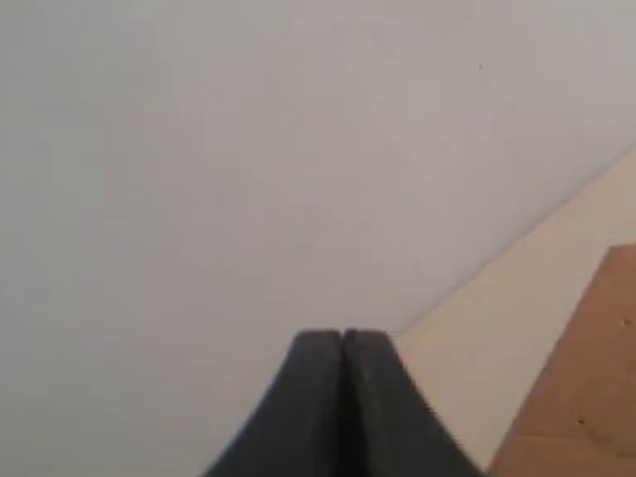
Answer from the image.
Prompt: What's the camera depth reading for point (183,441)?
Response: 28.4 in

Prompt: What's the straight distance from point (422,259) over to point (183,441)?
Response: 10.4 in

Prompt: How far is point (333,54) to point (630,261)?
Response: 13.1 in

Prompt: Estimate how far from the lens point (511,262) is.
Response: 30.2 in

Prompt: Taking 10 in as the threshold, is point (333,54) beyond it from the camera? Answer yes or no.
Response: yes

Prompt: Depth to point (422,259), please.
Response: 30.2 in

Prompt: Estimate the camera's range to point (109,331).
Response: 26.7 in

